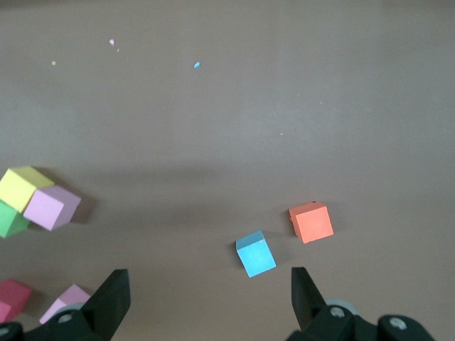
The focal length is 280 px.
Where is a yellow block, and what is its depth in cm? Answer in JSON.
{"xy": [19, 182], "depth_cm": 52.0}
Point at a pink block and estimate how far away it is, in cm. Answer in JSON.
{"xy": [51, 209], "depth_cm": 52.1}
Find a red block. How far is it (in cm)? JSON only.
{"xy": [310, 218], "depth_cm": 52.8}
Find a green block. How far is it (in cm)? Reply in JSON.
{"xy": [13, 223], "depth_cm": 53.1}
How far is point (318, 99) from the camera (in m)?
0.566
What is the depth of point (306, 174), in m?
0.580
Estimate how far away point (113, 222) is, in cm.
58.5
